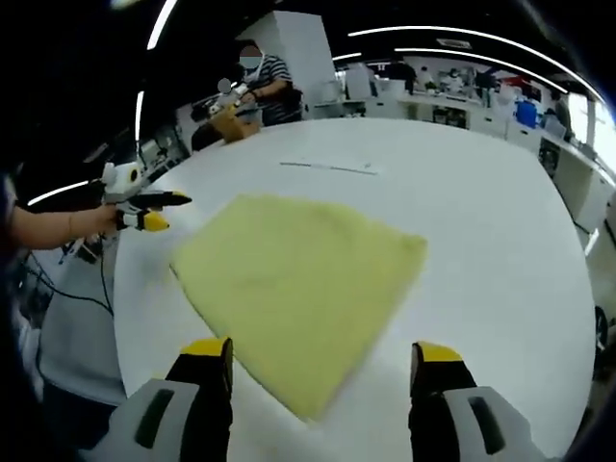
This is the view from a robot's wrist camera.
<question>Distance of the cloth near (298, 278) from the lens? Report lengths in inches. Number only.</question>
<answer>8.5</answer>
<question>Can you tell how far the surface at (337, 279) is from the camera? Report lengths in inches. Number only.</question>
<answer>8.0</answer>
<question>If I'm looking through this camera, how far away is the surface at (335, 393)? Report lengths in inches. Number only.</question>
<answer>5.1</answer>
<question>Which of the two, the surface at (433, 144) or the surface at (419, 95), is further from the camera?</question>
<answer>surface at (419, 95)</answer>
